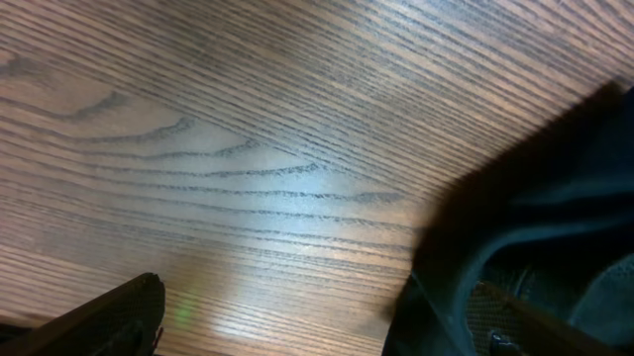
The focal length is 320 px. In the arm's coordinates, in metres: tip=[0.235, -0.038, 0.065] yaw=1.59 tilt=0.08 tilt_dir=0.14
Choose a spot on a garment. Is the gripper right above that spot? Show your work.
Garment: at (502, 204)
Spot straight below the gripper: (315, 168)
Offset right in the picture ≈ 0.102 m
Offset up in the picture ≈ -0.022 m
Picture right, in the arm's axes = (cos(yaw), sin(yaw)) = (cos(1.59), sin(1.59)) = (-0.019, 1.000)
Picture up, in the arm's axes = (-sin(yaw), cos(yaw)) = (-1.000, -0.019)
Move = offset right × picture right + offset up × picture up = 0.102 × (-0.019, 1.000) + (-0.022) × (-1.000, -0.019) = (0.020, 0.102) m
Goal = tip + move = (0.235, -0.038) + (0.020, 0.102) = (0.255, 0.064) m
Length of the move = √(0.020² + 0.102²) = 0.104 m
Lined up (within 0.02 m)? 0.104 ≥ 0.02, so no
